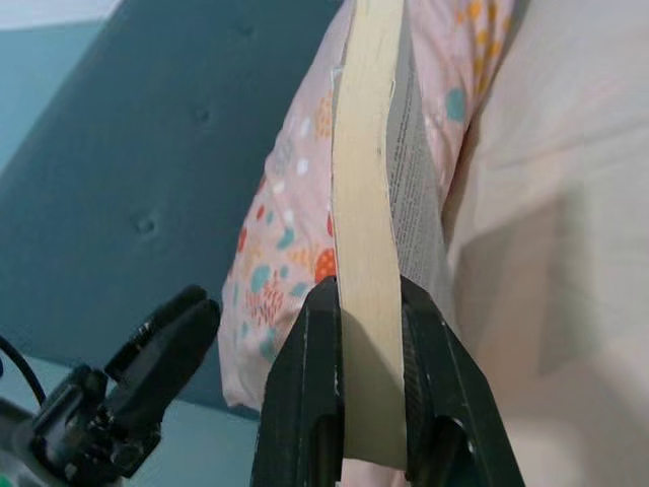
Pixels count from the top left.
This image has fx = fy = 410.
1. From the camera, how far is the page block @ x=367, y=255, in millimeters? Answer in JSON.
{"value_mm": 82}
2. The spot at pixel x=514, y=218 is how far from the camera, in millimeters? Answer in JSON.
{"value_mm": 313}
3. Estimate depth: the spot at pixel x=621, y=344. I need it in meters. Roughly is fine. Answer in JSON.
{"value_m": 0.20}
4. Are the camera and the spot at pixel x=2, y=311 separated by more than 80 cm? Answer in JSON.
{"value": false}
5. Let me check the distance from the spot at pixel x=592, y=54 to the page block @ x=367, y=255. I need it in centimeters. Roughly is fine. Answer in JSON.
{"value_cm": 33}
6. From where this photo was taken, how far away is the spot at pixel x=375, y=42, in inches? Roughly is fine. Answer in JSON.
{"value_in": 4}
